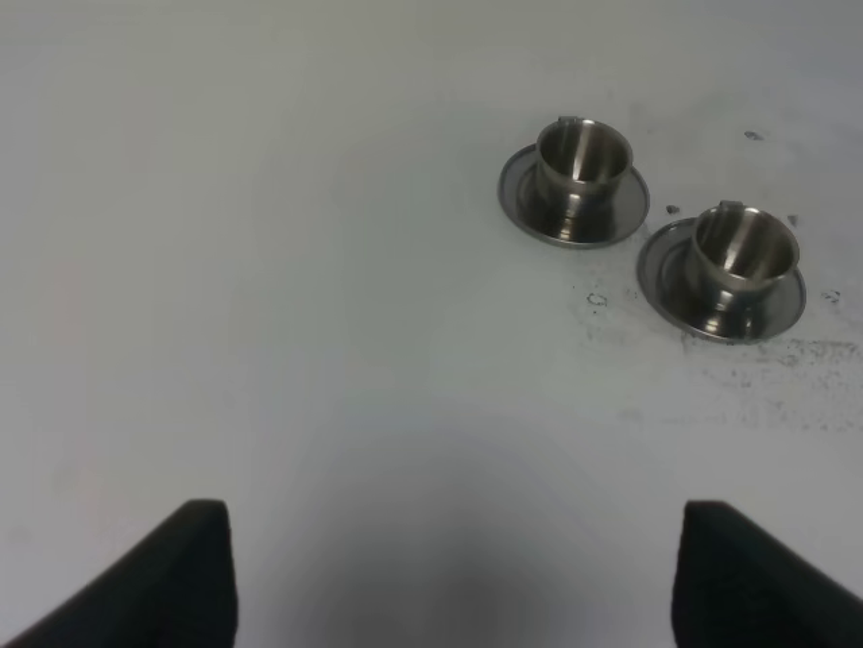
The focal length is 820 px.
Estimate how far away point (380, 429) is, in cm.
40.7
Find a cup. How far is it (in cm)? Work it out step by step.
Location: (745, 250)
Edge pixels: (693, 291), (774, 218)
Size in the image = √((774 - 693)² + (291 - 218)²) = 109 px
Physical size ≈ 6.0 cm
Depth = focal length × physical size / size in the image = 820 × 6.0 / 109 = 45.1 cm
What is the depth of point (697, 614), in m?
0.115
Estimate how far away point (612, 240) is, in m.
0.495
